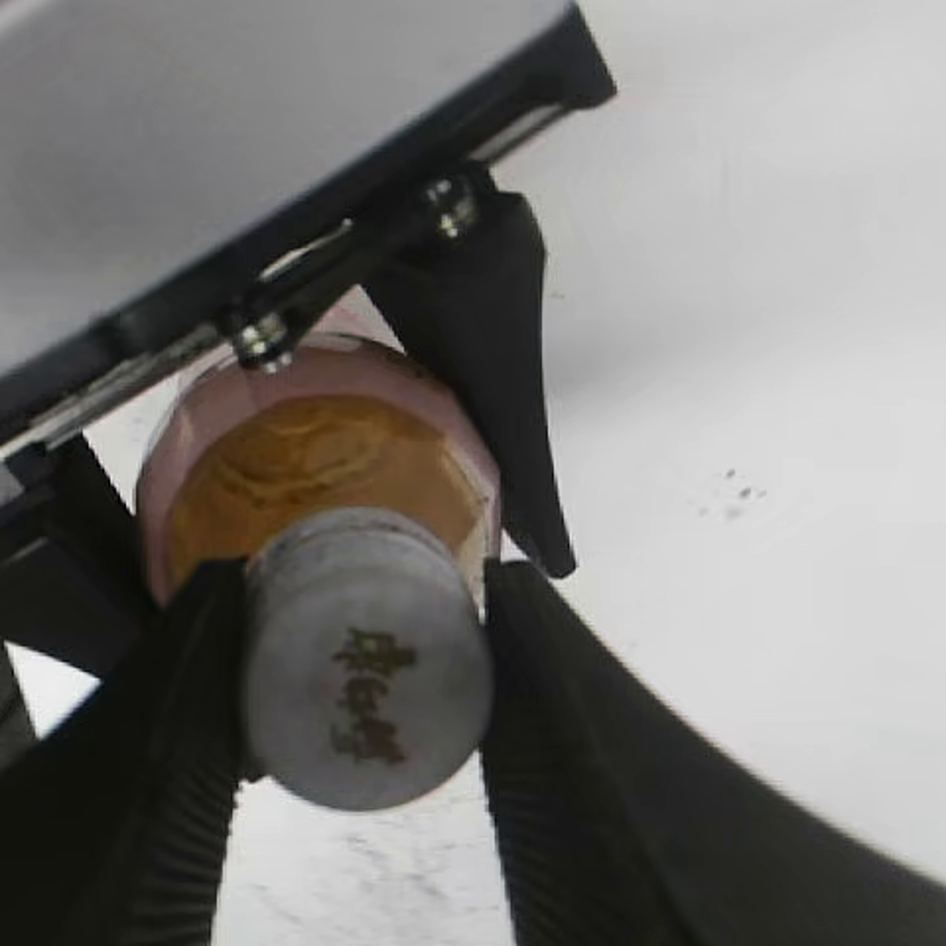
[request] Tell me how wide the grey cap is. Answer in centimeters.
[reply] 2.6
